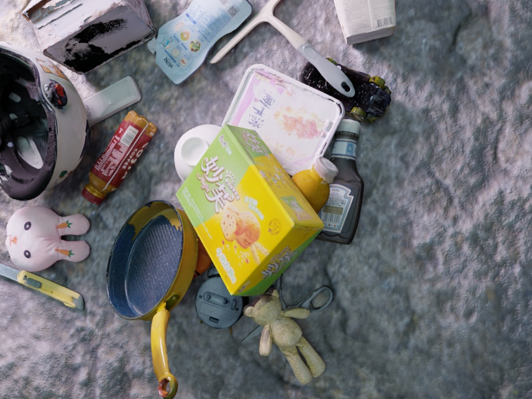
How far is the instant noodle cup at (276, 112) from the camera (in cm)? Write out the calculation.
Edges: (233, 98), (329, 145)
True span ≈ 17.4 cm
Span in the image = √((329 − 233)² + (145 − 98)²) = 107 px
Focal length ≈ 510 px
Distance from the camera = focal length × true span ÷ span in the image = 510 × 17.4 ÷ 107 = 82.9 cm
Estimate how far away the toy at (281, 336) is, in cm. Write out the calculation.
Edges: (268, 289), (306, 384)
True span ≈ 15.9 cm
Span in the image = √((306 − 268)² + (384 − 289)²) = 102 px
Distance from the camera = focal length × true span ÷ span in the image = 510 × 15.9 ÷ 102 = 79.5 cm
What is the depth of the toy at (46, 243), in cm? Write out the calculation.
Edges: (5, 244), (89, 244)
True span ≈ 15.3 cm
Span in the image = 89 − 5 = 84 px
Distance from the camera = focal length × true span ÷ span in the image = 510 × 15.3 ÷ 84 = 92.9 cm
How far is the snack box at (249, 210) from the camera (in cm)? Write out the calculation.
Edges: (202, 154), (285, 270)
True span ≈ 21.2 cm
Span in the image = √((285 − 202)² + (270 − 154)²) = 143 px
Distance from the camera = focal length × true span ÷ span in the image = 510 × 21.2 ÷ 143 = 75.6 cm
